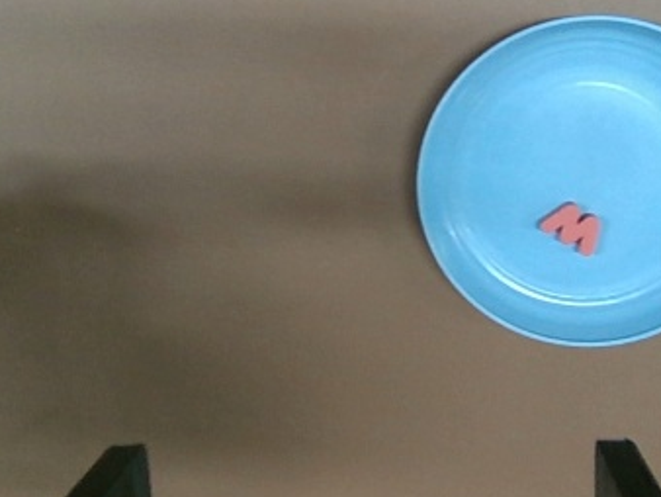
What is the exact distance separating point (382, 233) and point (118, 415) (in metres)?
0.243

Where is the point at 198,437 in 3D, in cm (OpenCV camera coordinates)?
(-9.2, 13.3, 56.7)

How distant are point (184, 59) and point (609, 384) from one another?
338 mm

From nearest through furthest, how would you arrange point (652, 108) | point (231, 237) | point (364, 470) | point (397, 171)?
point (652, 108), point (397, 171), point (231, 237), point (364, 470)

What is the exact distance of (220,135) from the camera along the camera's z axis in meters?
0.481

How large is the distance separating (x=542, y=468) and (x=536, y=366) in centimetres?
7.8

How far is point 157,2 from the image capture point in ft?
1.506

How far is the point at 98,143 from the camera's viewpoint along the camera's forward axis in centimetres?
50.2

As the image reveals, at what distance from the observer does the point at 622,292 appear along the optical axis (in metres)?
0.448

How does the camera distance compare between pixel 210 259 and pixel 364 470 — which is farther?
pixel 364 470

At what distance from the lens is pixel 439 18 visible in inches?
16.69

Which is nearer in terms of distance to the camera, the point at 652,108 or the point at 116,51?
the point at 652,108

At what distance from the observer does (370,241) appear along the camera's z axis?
48.3cm

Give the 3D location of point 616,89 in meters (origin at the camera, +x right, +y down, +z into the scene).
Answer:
(0.163, -0.090, 0.409)

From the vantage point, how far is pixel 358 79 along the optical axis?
44.7cm

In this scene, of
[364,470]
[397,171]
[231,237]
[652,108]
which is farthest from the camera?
[364,470]

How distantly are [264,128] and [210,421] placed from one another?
21.8 centimetres

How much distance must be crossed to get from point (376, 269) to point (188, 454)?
0.205 meters

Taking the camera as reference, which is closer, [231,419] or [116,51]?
[116,51]

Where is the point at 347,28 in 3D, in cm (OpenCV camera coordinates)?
(1.0, -13.0, 43.8)

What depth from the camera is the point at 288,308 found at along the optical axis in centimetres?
51.3

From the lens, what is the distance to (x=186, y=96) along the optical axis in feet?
1.563

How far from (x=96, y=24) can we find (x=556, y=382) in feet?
1.207
